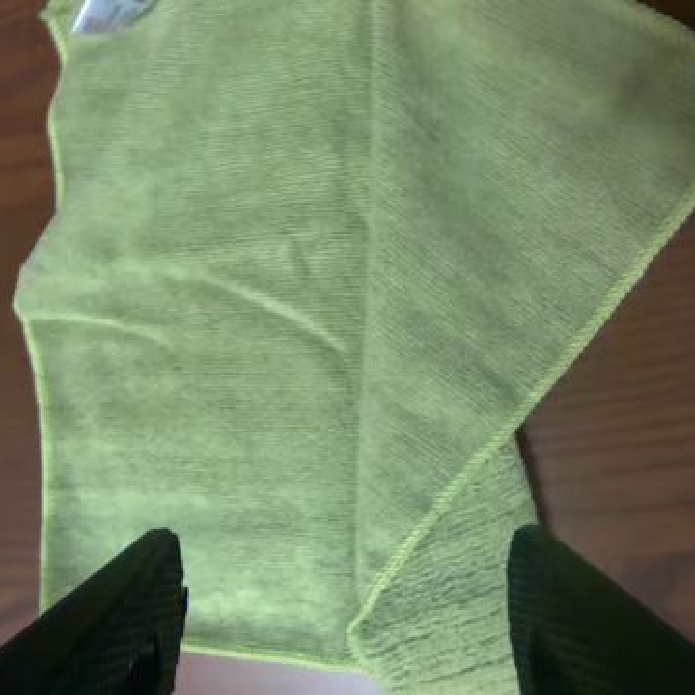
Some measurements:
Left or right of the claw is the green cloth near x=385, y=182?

right

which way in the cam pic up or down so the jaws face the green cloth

up

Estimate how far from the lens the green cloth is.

0.233m

